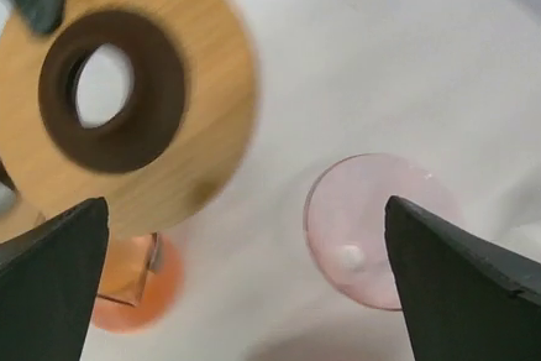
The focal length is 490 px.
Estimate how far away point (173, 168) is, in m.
0.195
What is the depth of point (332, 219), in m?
0.437
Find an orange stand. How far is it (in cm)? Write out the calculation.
Location: (113, 317)
Edge pixels: (104, 329), (181, 259)
Apparent size = sqrt((181 - 104)^2 + (329 - 259)^2) = 104 px
Real size: about 8.2 cm
Depth = focal length * real size / apparent size = 490 * 8.2 / 104 = 38.6 cm
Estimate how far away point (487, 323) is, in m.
0.084
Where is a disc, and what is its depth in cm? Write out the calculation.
Location: (164, 156)
Edge pixels: (59, 27), (217, 192)
Apparent size = sqrt((217 - 59)^2 + (192 - 27)^2) = 228 px
Real size: about 9.7 cm
Depth = focal length * real size / apparent size = 490 * 9.7 / 228 = 20.8 cm
